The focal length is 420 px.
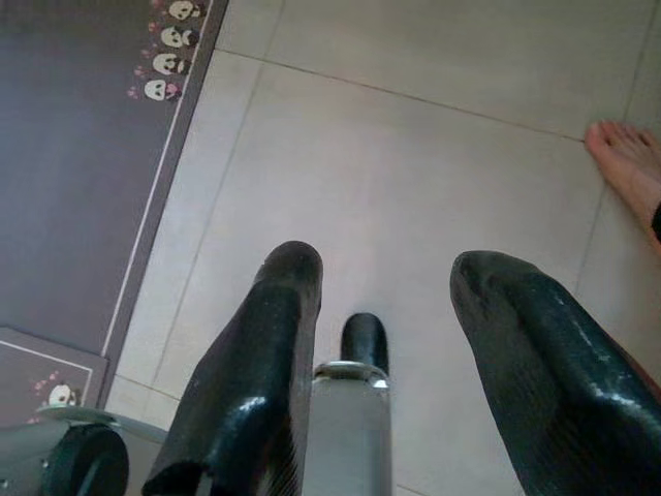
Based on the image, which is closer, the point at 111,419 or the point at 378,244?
the point at 111,419

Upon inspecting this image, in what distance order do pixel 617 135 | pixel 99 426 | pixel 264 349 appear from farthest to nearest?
pixel 617 135 > pixel 99 426 > pixel 264 349

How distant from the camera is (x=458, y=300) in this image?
98 millimetres

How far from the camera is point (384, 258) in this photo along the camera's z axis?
2.065 feet

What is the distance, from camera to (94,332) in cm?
66.3

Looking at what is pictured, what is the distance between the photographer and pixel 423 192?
63.3cm

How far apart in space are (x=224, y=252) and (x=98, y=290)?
8.55 inches

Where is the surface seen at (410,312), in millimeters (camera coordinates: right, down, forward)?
(119, 106, 619)

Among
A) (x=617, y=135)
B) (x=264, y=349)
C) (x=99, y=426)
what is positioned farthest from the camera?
(x=617, y=135)

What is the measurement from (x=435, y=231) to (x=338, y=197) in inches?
6.16

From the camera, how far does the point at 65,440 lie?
0.839ft

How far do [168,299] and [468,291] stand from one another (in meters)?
0.645

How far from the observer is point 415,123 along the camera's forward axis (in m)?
0.644

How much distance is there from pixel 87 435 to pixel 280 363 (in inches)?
10.96

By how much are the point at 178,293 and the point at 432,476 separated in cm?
47.0

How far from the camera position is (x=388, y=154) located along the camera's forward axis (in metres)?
0.643

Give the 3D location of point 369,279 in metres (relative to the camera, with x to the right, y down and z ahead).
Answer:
(0.058, 0.058, 0.629)

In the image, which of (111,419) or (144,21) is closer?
(111,419)

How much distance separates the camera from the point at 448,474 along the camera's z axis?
59.1cm

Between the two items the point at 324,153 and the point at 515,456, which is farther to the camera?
the point at 324,153

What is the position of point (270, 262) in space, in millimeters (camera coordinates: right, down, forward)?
(-12, 4, 85)

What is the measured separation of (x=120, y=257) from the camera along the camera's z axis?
67.1 centimetres

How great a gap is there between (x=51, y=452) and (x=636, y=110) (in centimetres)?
79.0
